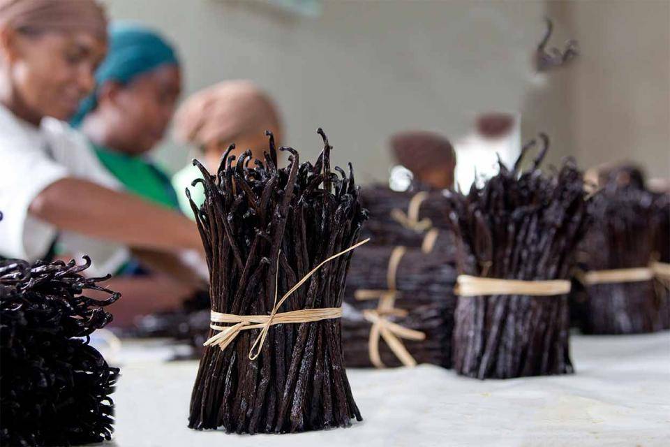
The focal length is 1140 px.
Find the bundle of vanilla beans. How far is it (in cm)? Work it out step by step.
Position in the image: (246, 278)
Edge pixels: (271, 135), (271, 431)
Size in pixels = 431 − 135 = 296 px
Real size ≈ 18.1 cm
Depth = focal length × real size / size in pixels = 1140 × 18.1 / 296 = 69.7 cm
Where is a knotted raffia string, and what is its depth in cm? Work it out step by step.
Position in the image: (273, 316)
Edge pixels: (206, 346), (369, 239)
Size in pixels = √((369 − 206)² + (346 − 239)²) = 195 px
Real size ≈ 11.9 cm
Depth = focal length × real size / size in pixels = 1140 × 11.9 / 195 = 69.6 cm
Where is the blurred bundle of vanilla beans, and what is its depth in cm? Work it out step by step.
Position in the image: (524, 255)
Edge pixels: (503, 377), (541, 134)
Size in pixels = √((541 − 503)² + (377 − 134)²) = 246 px
Real size ≈ 19.3 cm
Depth = focal length × real size / size in pixels = 1140 × 19.3 / 246 = 89.4 cm
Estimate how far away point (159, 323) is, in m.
1.284
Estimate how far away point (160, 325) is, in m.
1.280
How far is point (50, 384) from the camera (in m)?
0.648
